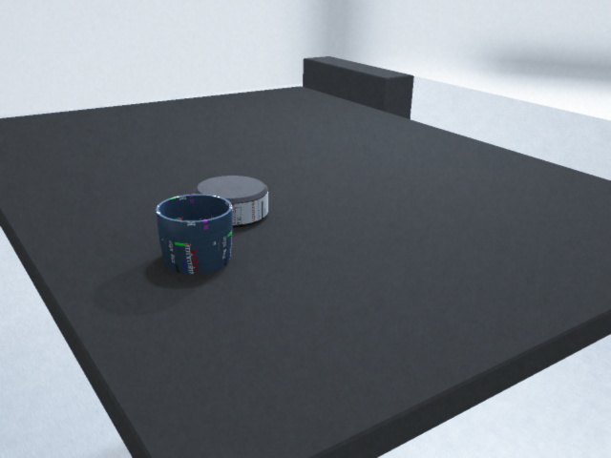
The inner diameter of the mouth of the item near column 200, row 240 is 0.067 metres.
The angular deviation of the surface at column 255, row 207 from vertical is 0°.
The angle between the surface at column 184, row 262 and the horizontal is 83°.
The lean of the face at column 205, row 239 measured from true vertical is 2°.
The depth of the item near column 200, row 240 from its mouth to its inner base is 0.053 metres.
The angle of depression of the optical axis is 24°.
